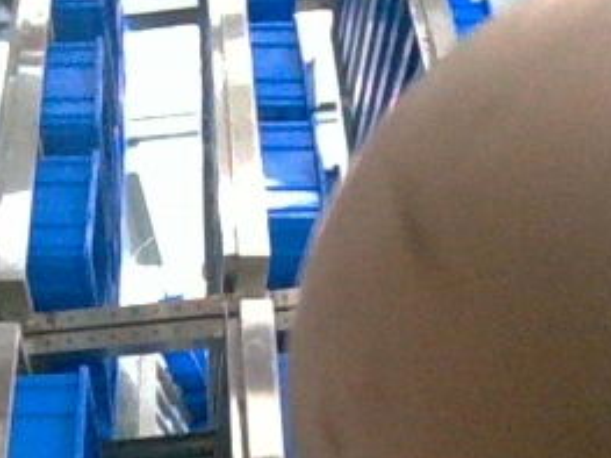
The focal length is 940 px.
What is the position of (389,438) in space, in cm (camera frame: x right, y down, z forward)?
(0.5, 1.3, 5.6)

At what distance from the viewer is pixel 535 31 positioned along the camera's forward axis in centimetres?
6.0

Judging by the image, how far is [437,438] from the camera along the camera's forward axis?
5.3 centimetres

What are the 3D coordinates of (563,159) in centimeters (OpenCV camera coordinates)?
(1.4, -0.4, 5.3)

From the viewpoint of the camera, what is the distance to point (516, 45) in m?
0.060

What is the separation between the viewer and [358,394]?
0.193 feet

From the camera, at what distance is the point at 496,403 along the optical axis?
5.1 centimetres

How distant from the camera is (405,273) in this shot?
57 millimetres

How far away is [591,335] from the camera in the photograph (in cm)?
4.9

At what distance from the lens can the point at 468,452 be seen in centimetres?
5.2

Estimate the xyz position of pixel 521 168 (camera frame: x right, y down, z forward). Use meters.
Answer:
(0.012, -0.003, 0.054)

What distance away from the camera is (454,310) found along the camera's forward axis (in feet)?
0.176
